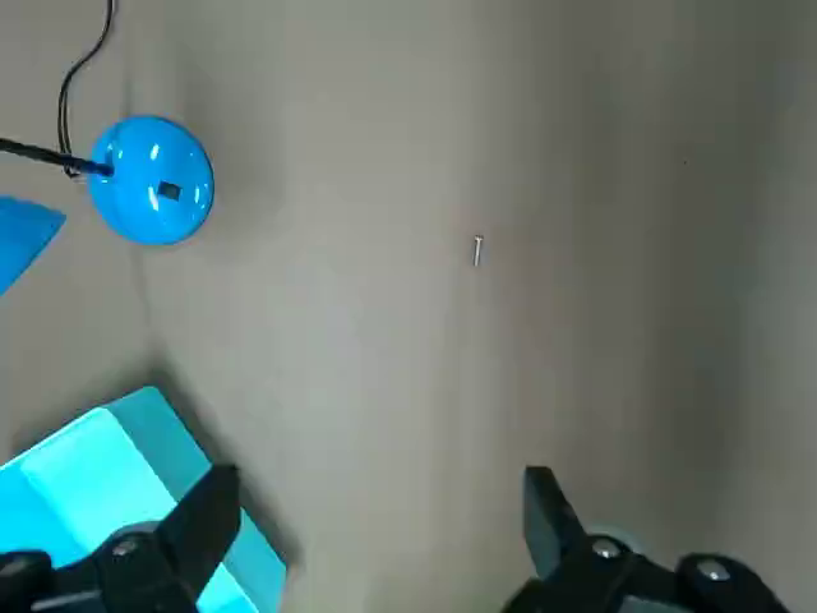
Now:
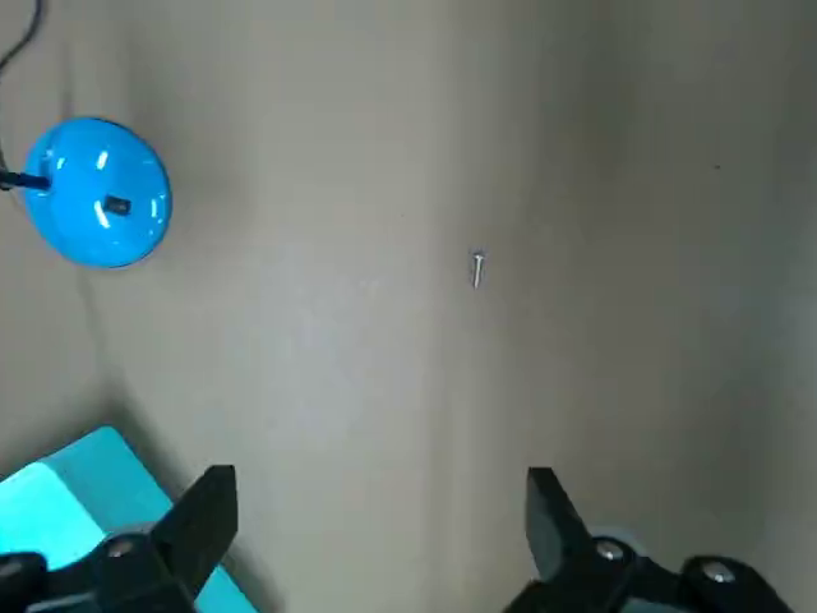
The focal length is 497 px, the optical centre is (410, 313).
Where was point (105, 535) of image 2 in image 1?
[154, 475]
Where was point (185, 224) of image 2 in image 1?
[226, 208]
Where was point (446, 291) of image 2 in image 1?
[452, 270]
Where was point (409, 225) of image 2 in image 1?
[420, 211]
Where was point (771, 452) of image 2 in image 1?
[739, 418]
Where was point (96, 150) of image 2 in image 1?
[151, 143]
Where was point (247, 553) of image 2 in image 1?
[271, 505]
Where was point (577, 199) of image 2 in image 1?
[567, 190]
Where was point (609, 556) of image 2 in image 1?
on the gripper
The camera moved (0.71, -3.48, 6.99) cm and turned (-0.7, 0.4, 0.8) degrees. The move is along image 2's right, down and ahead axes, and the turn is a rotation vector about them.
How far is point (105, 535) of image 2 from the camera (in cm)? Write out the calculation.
Same point in image 1: (154, 475)
Lens distortion: small
Corrected for the turn = (154, 475) rotated by (0.7, -0.4, -0.8) degrees = (153, 472)
Disparity in y = 472 - 535 = -63 px
Pixels from centre = 472 - 313 = 159 px
Depth = (focal length · move down - pixels from centre · move ahead) / disparity = (497 · (-3.48) - 159 · 6.99) / (-63) = (-1729.56 - 1111.41) / (-63) = -2840.97 / (-63) = 45.1 cm
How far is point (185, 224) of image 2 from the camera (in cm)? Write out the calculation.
Same point in image 1: (226, 208)
Lens distortion: small
Corrected for the turn = (226, 208) rotated by (0.7, -0.4, -0.8) degrees = (220, 204)
Disparity in x = 220 - 185 = 35 px
Pixels from centre = 220 - 410 = -190 px
Depth = (focal length · move right - pixels from centre · move ahead) / disparity = (497 · 0.71 - (-190) · 6.99) / 35 = (352.87 - (-1328.1)) / 35 = 1680.97 / 35 = 48.0 cm
